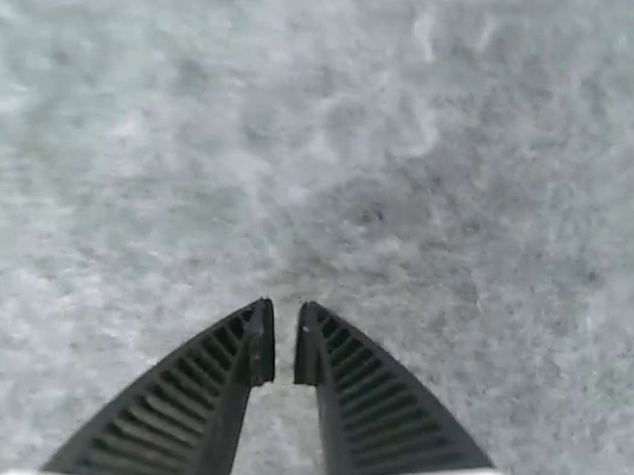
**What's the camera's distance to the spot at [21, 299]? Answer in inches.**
Maybe 5.9 in.

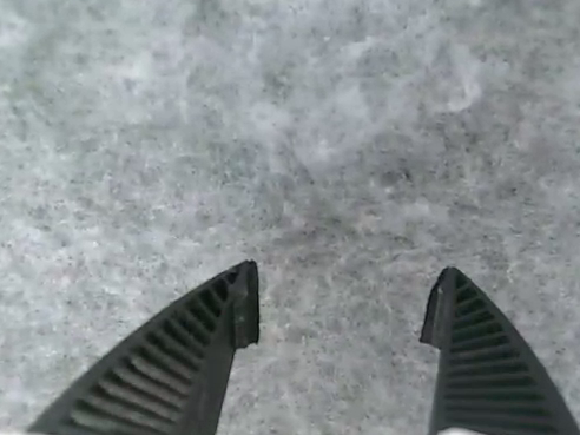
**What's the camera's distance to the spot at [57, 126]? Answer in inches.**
Maybe 5.3 in.

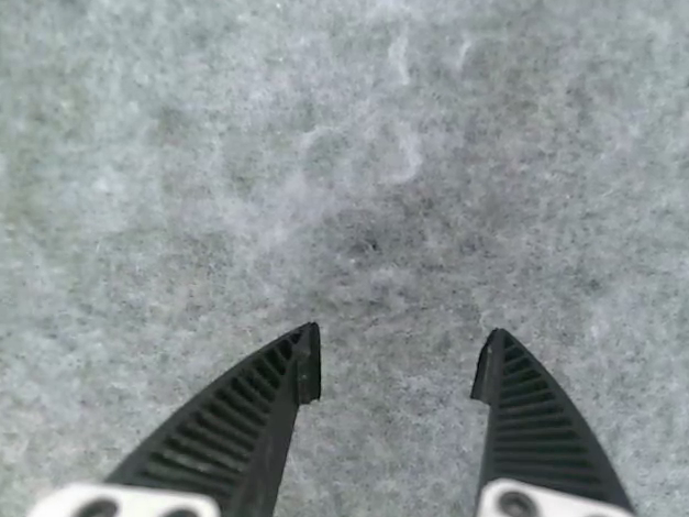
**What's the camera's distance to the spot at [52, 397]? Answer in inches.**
Maybe 5.7 in.

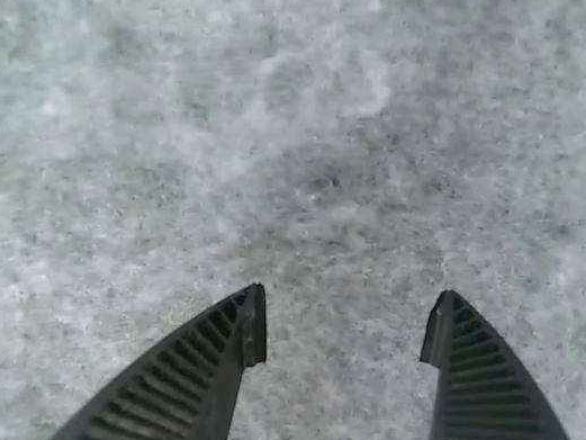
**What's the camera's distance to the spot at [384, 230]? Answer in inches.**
Maybe 5.7 in.

